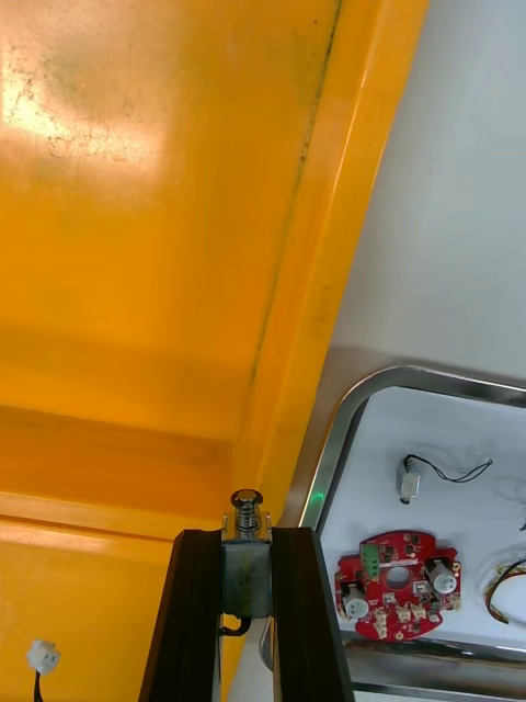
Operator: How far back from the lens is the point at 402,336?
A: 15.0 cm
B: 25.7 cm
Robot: B
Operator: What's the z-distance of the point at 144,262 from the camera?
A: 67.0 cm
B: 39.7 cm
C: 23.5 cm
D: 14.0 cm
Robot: C
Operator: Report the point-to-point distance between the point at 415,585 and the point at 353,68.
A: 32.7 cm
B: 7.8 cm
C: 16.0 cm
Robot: A
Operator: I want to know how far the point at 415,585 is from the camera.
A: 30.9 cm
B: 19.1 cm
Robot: A
